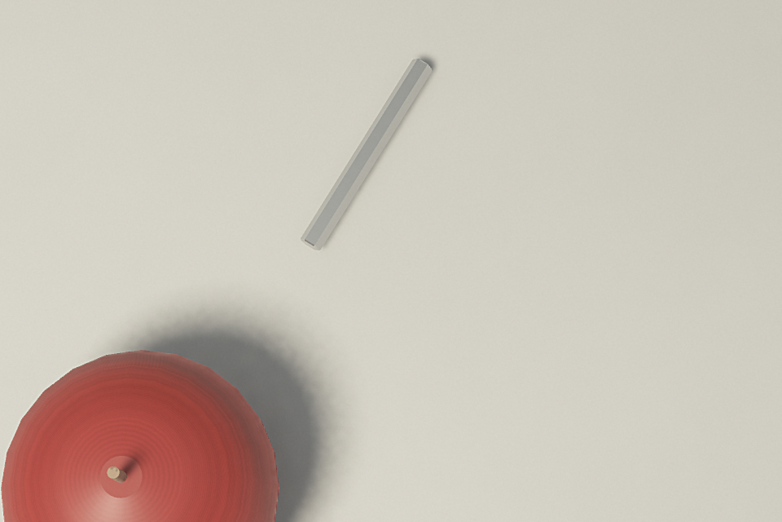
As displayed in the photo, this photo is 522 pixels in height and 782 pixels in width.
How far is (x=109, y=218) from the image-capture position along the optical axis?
1.513 ft

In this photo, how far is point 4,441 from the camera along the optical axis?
450mm

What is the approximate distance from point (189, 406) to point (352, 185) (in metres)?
0.083

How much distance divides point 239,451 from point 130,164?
9.6cm

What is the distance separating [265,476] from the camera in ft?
1.339

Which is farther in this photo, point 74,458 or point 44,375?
point 44,375

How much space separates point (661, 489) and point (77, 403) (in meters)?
0.142

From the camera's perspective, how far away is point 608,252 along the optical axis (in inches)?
18.01

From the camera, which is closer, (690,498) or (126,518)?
(126,518)

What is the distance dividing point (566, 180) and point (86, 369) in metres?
0.130

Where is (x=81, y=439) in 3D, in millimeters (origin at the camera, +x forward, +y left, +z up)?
(394, 66, -38)

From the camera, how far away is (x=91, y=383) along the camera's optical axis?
1.323 feet

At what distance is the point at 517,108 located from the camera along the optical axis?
465 millimetres

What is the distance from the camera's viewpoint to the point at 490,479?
1.465ft

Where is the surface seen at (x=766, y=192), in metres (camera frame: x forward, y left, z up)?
(0.460, -0.093, 0.017)

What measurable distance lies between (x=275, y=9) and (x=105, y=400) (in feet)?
0.404

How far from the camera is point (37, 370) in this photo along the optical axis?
0.454 metres

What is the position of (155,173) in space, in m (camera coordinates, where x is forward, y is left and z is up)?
(0.463, 0.059, 0.022)

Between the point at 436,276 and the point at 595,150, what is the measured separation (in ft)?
0.167

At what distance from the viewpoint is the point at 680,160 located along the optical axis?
0.462 meters
